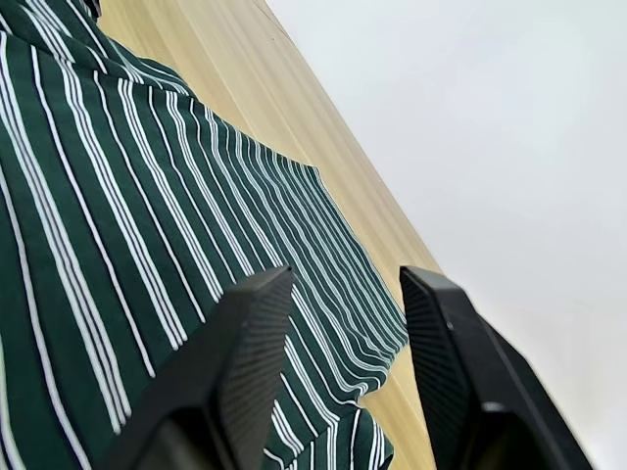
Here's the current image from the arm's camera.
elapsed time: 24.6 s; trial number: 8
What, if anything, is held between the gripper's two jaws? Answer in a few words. Nothing, the jaws are open
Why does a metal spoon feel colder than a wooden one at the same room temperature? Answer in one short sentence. Metal conducts heat away from your hand faster than wood does.
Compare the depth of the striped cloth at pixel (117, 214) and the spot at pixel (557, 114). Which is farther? the spot at pixel (557, 114)
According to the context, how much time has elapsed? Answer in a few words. 24.6 s
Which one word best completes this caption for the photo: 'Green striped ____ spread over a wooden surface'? Fabric
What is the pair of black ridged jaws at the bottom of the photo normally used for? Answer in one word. Gripping
